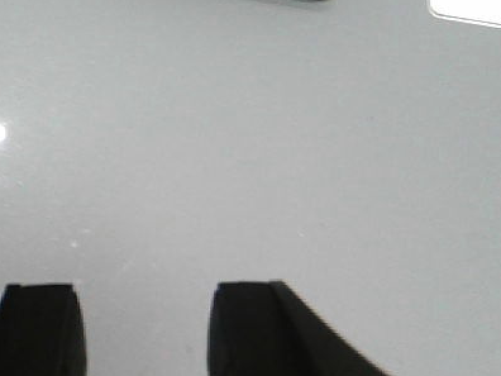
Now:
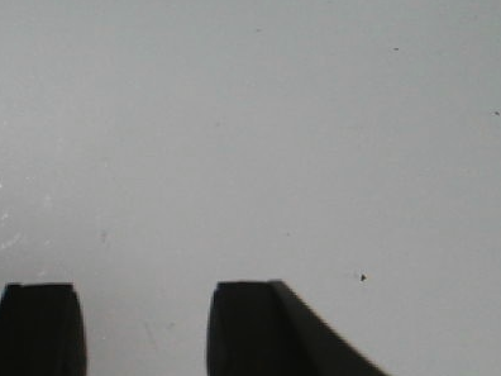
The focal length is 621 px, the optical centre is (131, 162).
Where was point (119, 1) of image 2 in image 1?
[217, 80]
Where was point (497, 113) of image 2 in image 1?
out of view
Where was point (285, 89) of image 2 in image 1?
[401, 188]
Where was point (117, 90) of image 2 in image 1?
[212, 181]
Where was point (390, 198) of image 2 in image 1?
out of view
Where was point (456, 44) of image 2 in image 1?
out of view
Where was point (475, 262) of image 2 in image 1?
out of view
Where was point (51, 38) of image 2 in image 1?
[143, 119]
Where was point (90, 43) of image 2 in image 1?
[185, 126]
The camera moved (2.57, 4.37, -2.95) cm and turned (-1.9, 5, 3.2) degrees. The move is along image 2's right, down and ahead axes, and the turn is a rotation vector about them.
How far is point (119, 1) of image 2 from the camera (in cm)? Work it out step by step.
Match in image 1: (217, 80)
Lens distortion: small
Without the rotation = (217, 80) rotated by (1.9, -5, -3.2) degrees = (157, 57)
Disparity in y = 57 - 1 = 56 px
Pixels from centre = 57 - 162 = -105 px
Depth = (focal length * move down - pixels from centre * move ahead) / disparity = (621 * 4.37 - (-105) * (-2.95)) / 56 = (2713.77 - 309.75) / 56 = 2404.02 / 56 = 42.9 cm
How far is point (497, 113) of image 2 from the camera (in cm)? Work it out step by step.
Match in image 1: out of view, so can't triangulate
Depth ≈ 42.4 cm
